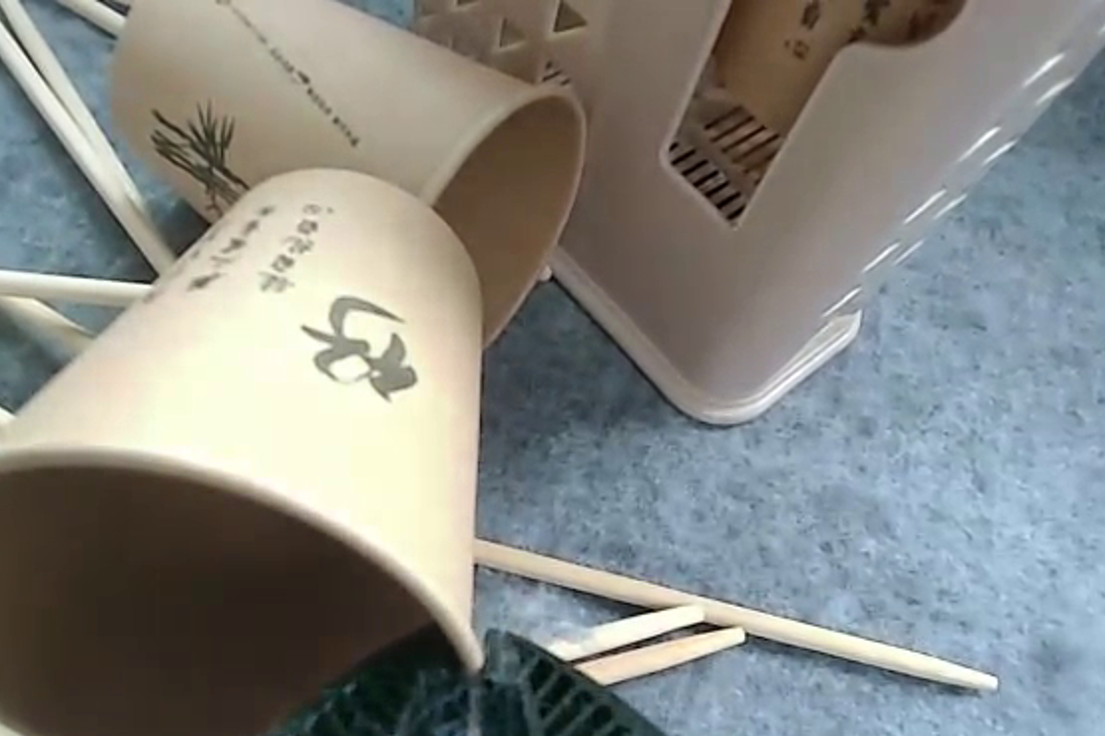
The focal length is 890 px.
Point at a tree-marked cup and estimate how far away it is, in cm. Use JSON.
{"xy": [371, 120], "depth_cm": 16.7}
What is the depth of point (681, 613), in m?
0.20
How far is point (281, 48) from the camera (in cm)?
17.7
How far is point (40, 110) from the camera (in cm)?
23.0
